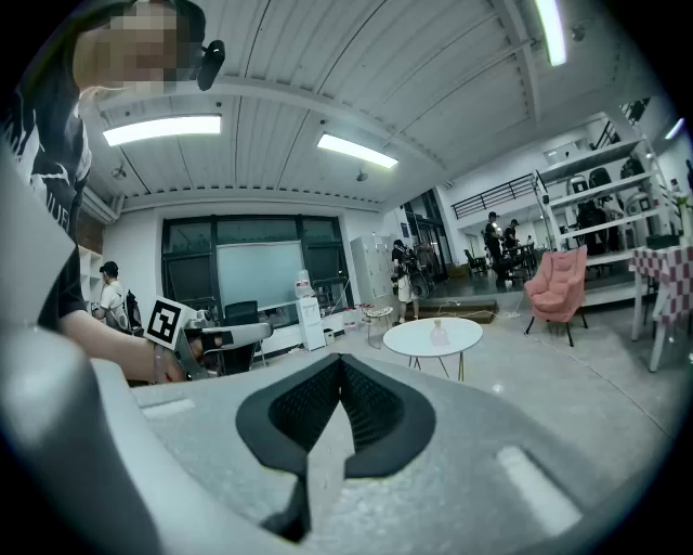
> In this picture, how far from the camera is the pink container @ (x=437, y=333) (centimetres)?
62.1 centimetres.
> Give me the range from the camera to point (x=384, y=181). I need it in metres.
3.099 metres.
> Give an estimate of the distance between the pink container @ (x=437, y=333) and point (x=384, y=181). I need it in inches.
130.8 inches.
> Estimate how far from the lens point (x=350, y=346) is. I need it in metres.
2.468 metres.
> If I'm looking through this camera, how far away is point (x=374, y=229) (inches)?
158.2 inches.
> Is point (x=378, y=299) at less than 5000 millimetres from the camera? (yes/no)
Yes.
